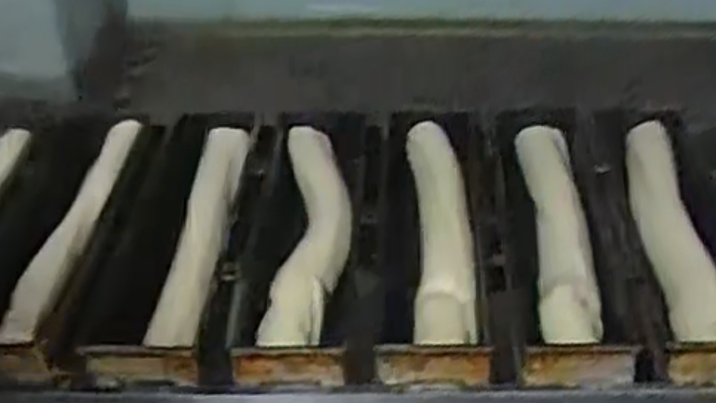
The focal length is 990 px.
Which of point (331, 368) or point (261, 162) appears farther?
point (261, 162)

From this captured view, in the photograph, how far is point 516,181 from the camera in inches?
41.87

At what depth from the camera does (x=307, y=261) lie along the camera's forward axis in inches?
34.64

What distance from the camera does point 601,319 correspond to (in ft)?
2.540

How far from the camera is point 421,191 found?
38.94 inches

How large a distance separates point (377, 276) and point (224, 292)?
19.1cm

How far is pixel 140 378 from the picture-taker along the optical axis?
0.757 meters

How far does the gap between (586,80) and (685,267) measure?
31.9 centimetres

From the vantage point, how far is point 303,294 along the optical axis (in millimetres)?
857

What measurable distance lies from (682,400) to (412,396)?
204 millimetres

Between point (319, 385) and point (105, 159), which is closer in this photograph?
point (319, 385)

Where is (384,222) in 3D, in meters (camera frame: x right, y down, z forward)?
(0.025, 0.020, 0.945)

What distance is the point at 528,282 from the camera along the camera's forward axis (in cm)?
109.6

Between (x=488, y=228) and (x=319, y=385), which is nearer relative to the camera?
(x=319, y=385)

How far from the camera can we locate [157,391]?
75.6 centimetres

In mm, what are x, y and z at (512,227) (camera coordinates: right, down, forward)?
(167, 28, 1067)

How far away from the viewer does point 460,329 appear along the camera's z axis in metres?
0.819

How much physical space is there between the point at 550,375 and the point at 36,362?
15.15 inches

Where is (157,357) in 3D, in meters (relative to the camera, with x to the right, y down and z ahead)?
(-0.148, 0.116, 0.747)

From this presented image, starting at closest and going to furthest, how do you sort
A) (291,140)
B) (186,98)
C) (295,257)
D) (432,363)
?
(432,363), (295,257), (291,140), (186,98)

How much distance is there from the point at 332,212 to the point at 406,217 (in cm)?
10.4

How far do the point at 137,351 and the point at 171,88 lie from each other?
388mm

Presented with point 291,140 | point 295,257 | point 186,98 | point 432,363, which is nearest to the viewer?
point 432,363
